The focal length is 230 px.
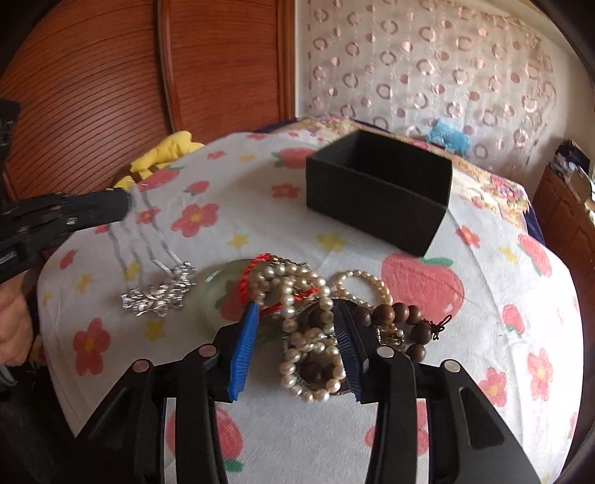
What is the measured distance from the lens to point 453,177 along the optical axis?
0.884m

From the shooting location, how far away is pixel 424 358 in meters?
0.125

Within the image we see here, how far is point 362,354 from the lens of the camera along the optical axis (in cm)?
7.4

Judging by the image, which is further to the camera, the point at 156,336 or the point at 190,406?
the point at 156,336

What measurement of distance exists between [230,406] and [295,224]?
0.164 meters

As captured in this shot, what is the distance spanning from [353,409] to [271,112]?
4.510 feet

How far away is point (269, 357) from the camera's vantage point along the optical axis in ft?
0.432

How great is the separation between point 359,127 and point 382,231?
1301 millimetres

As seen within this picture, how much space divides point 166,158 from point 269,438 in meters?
0.661

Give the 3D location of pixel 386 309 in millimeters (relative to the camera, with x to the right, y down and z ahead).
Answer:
(52, 34, 123)

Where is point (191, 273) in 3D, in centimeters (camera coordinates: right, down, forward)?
(-8.8, 1.9, 17.8)

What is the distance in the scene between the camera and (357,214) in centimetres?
19.9

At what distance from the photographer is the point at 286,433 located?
0.323 ft

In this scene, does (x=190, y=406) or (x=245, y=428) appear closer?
(x=190, y=406)

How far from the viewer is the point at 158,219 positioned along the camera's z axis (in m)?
0.231

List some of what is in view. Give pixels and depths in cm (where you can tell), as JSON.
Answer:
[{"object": "greenish glass bangle", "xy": [219, 294]}, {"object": "silver hairpin", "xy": [160, 294], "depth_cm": 16.3}, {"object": "open black box", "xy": [376, 194], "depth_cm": 17.4}, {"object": "red cord", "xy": [244, 285]}]

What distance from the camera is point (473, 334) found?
13.1 centimetres

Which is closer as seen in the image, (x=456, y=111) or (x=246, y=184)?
(x=246, y=184)
